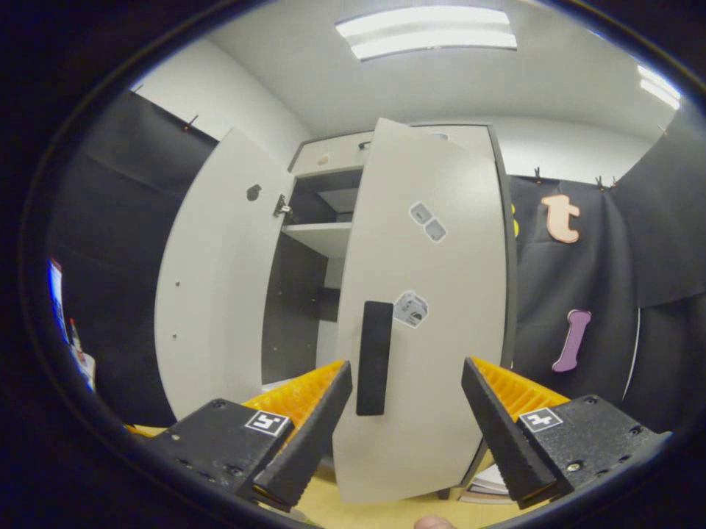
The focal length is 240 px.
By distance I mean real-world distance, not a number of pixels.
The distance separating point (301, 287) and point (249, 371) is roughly 0.31 m.
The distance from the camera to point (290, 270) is 0.62 m.
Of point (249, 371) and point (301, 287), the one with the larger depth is point (301, 287).
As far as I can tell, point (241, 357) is 0.44 m from the camera.
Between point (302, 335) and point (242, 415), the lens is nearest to point (242, 415).
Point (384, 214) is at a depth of 0.31 m.
